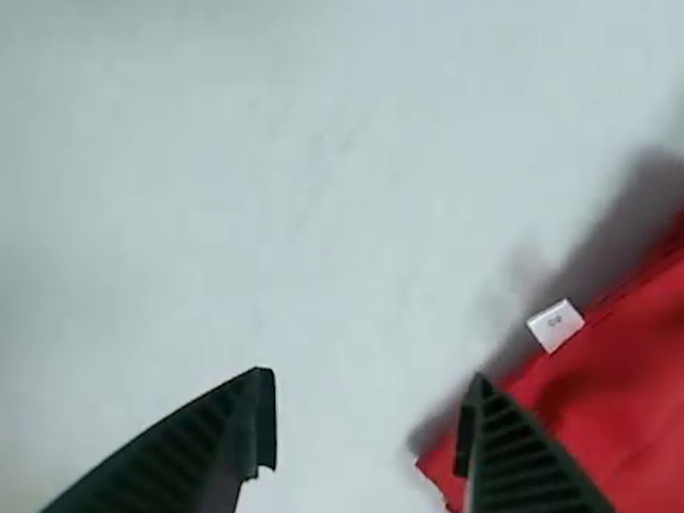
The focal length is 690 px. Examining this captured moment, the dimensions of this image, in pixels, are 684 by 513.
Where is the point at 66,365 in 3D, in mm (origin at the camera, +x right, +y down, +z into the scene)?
(-93, 37, 229)

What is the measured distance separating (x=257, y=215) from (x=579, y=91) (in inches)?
4.26

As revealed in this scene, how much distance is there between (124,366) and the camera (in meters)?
0.23

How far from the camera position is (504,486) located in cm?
9.8

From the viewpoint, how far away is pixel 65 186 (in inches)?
8.48

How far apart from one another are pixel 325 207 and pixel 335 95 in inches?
1.37

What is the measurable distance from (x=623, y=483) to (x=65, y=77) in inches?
8.96

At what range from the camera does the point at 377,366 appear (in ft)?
0.78

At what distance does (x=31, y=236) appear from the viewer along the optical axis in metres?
0.22

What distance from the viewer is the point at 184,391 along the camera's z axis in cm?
23.4

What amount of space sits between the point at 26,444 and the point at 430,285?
15.0cm

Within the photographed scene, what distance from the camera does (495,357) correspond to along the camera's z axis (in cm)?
24.1

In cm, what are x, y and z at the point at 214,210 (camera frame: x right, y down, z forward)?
(-4.1, -1.5, 22.1)

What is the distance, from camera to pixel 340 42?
0.699 feet

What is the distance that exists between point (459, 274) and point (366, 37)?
82mm

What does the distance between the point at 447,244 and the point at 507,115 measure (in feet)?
0.14

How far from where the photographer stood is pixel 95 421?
0.23m

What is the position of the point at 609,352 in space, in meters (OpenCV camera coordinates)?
(0.084, 0.030, 0.220)
